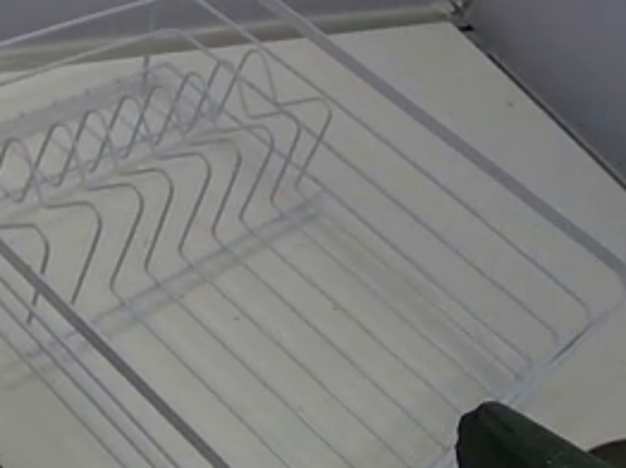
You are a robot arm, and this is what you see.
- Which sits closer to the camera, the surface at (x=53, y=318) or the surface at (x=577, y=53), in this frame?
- The surface at (x=53, y=318).
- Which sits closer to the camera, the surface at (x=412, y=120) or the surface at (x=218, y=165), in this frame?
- The surface at (x=218, y=165).
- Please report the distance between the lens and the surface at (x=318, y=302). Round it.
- 0.63 m.
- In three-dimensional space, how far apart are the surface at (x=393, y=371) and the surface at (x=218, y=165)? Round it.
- 0.21 m.
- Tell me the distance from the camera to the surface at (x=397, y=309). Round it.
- 0.65 m.
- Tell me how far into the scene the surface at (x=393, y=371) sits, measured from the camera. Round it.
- 0.61 m.
